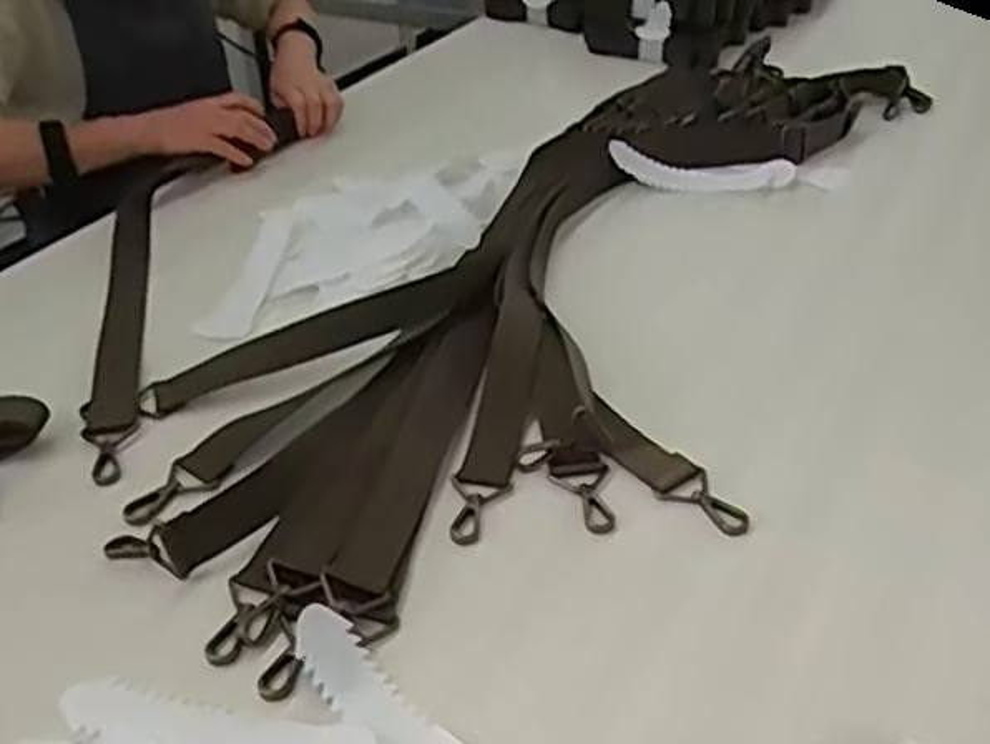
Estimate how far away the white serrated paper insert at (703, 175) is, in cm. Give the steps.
Opposite edges: (611, 159), (794, 181)
Physical size ≈ 19.3 cm
Size in the image = sqrt((794 - 611)^2 + (181 - 159)^2) = 184 px
Focal length ≈ 1010 px
Distance = focal length * physical size / size in the image = 1010 * 19.3 / 184 = 105.9 cm
